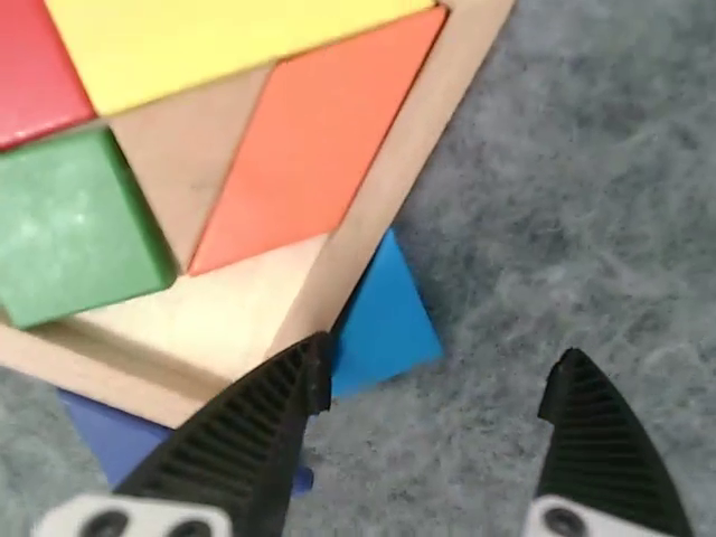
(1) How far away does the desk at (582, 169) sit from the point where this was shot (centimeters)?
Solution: 11.9 cm
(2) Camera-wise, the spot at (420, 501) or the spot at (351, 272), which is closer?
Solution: the spot at (351, 272)
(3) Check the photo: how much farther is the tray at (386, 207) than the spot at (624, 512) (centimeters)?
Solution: 3.7 cm
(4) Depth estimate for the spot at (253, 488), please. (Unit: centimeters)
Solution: 8.1 cm
